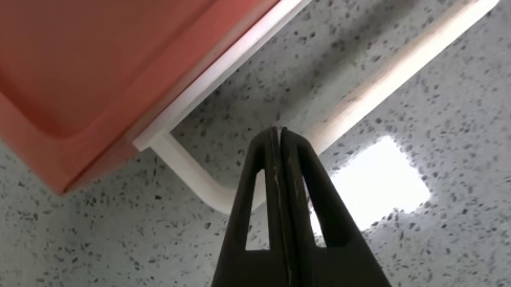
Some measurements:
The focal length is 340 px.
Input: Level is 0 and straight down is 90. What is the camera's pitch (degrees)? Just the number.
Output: 82
